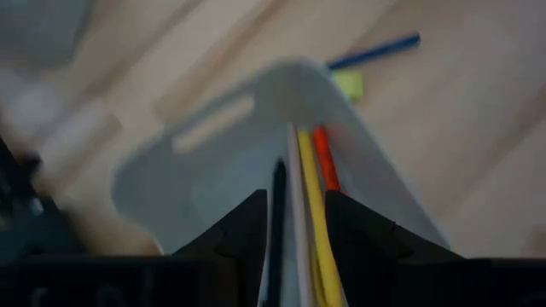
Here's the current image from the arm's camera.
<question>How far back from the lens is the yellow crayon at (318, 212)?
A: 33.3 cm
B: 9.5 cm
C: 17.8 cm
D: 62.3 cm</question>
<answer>C</answer>
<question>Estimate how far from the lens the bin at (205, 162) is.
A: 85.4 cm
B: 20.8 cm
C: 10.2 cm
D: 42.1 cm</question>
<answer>B</answer>
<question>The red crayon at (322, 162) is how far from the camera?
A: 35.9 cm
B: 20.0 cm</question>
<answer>B</answer>
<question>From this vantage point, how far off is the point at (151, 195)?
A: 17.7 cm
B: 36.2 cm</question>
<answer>A</answer>
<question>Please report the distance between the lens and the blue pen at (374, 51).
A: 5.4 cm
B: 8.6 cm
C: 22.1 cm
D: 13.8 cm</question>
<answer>C</answer>
